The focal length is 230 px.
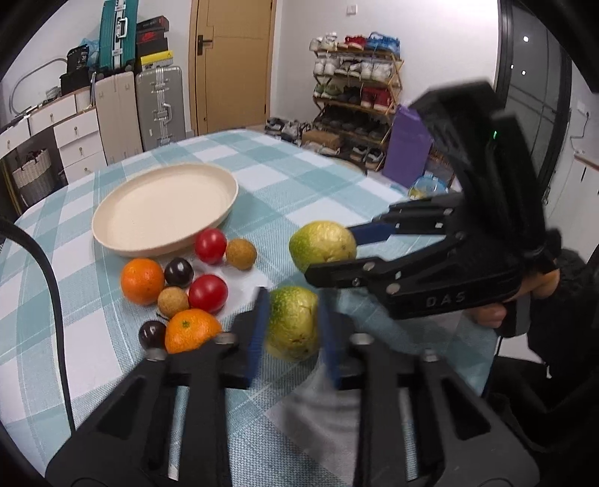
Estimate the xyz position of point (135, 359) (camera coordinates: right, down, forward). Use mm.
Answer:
(-134, 105, 139)

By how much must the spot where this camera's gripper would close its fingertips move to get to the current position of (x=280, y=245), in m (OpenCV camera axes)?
(-0.014, -0.022, 0.134)

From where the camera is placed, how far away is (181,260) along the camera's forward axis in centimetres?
20.3

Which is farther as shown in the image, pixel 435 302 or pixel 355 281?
pixel 355 281

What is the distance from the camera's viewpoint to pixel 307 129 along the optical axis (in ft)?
7.040

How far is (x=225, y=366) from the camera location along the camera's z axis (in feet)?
0.220

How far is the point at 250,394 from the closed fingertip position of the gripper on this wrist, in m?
0.086

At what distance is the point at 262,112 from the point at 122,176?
2.656 meters

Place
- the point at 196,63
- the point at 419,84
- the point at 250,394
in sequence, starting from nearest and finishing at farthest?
1. the point at 250,394
2. the point at 419,84
3. the point at 196,63

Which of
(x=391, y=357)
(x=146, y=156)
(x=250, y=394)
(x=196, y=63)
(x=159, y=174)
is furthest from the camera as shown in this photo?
(x=196, y=63)

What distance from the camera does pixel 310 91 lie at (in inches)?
83.76

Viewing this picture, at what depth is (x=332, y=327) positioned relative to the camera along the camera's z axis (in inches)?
3.51

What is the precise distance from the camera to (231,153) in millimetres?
496

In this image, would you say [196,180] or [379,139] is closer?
[196,180]

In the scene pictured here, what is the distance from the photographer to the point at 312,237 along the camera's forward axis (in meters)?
0.168

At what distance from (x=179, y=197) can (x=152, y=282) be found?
0.629 ft

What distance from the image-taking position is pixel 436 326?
0.177 metres

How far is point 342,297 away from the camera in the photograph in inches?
8.11

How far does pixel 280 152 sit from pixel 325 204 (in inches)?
9.54

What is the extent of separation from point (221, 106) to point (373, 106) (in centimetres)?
166.8

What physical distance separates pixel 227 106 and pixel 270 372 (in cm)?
275.3

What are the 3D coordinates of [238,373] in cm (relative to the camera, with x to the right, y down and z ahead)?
(-1.8, 4.6, 6.5)

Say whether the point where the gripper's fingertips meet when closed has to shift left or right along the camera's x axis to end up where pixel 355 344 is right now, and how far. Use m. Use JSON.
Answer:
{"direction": "right", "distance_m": 0.023}

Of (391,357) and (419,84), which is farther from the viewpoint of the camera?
(419,84)

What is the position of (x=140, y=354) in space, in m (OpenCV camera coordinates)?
(-0.130, 0.102, 0.144)

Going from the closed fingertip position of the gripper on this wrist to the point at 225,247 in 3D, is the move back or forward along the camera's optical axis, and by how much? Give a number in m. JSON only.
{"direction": "forward", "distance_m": 0.094}

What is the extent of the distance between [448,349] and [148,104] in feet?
6.642
